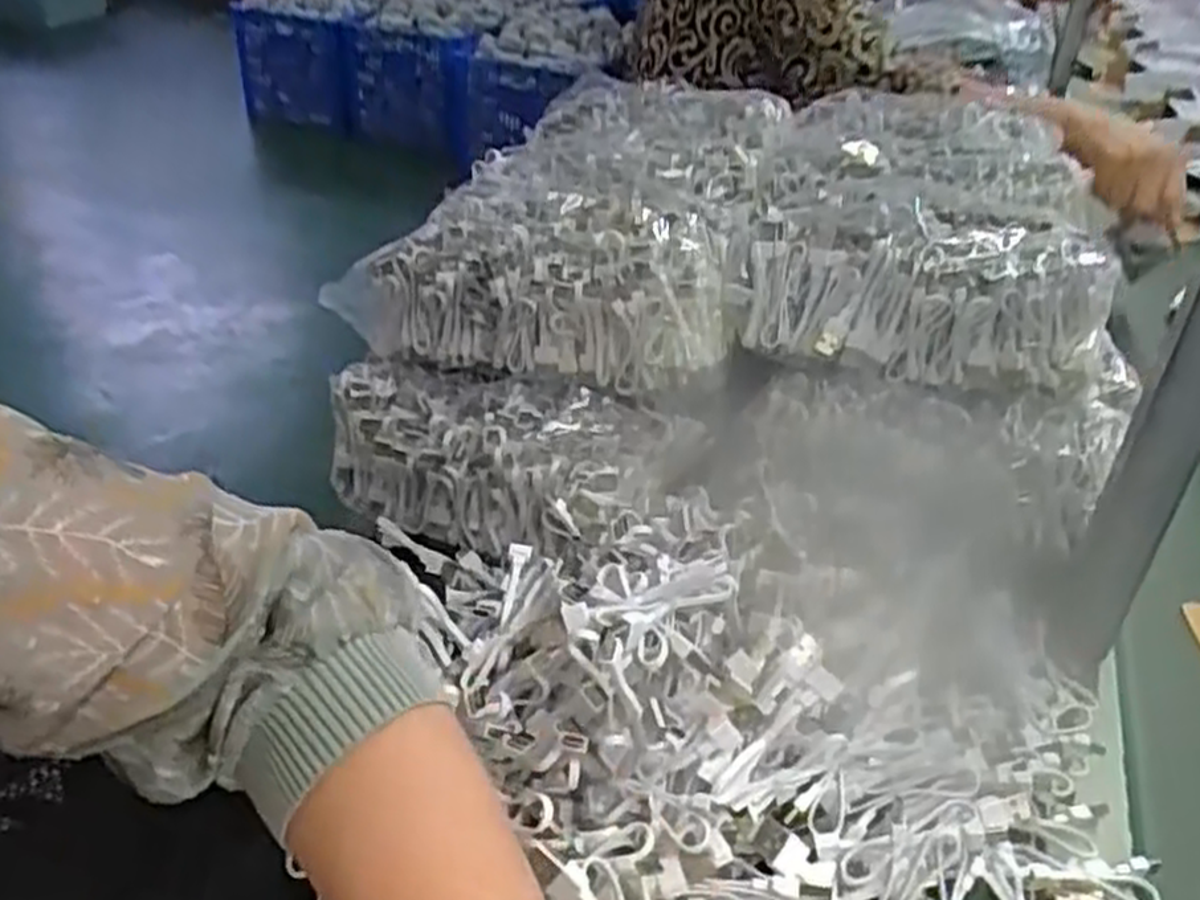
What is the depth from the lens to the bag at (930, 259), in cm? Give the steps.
Opposite edges: (744, 264), (1121, 264)
True size parallel to the image plane: about 28.0 cm
Size in pixels = 1121 - 744 = 377 px
Focal length: about 990 px
Distance from the camera = focal length * true size / size in pixels = 990 * 28.0 / 377 = 73.5 cm
